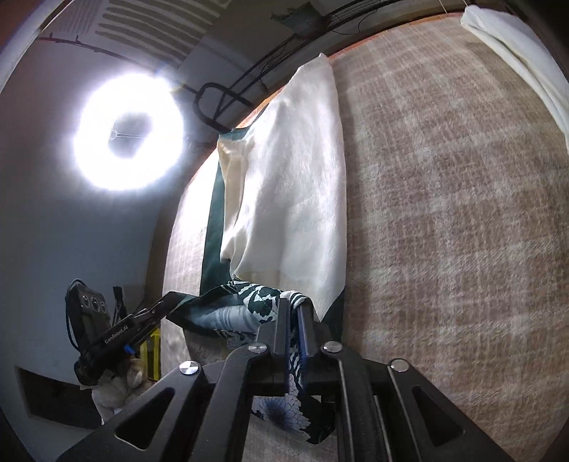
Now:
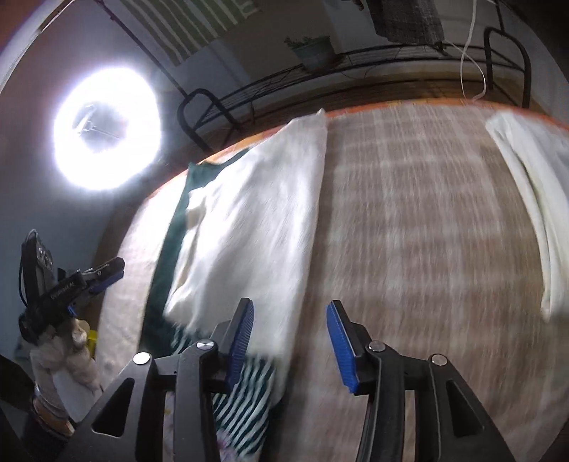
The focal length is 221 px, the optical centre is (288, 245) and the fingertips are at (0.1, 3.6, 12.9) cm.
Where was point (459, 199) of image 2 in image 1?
[457, 79]
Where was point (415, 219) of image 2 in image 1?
[424, 102]
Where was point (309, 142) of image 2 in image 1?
[318, 78]
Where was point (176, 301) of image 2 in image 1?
[230, 239]
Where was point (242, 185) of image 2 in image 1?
[271, 129]
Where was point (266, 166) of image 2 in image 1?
[287, 107]
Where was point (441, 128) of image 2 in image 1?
[427, 38]
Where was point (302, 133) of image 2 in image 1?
[310, 74]
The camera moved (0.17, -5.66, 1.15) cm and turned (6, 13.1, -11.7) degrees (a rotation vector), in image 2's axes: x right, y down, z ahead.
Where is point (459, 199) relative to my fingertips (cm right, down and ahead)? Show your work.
Match in image 1: (457, 79)
Lens distortion: too large to triangulate
Depth ~ 12.5 cm
Right of the camera ~ 12.8 cm
Down from the camera ~ -3.5 cm
Offset = (right, down, depth) - fingertips = (12.8, -3.5, 12.5) - (0.1, 3.6, 12.9) = (12.7, -7.1, -0.4) cm
Between the fingers? no
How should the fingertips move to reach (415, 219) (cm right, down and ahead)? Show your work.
Match in image 1: (424, 102)
Lens distortion: too large to triangulate
Depth ~ 13.8 cm
Right of the camera ~ 9.1 cm
Down from the camera ~ -1.9 cm
Offset = (right, down, depth) - fingertips = (9.1, -1.9, 13.8) - (0.1, 3.6, 12.9) = (9.0, -5.5, 0.9) cm
Between the fingers? no
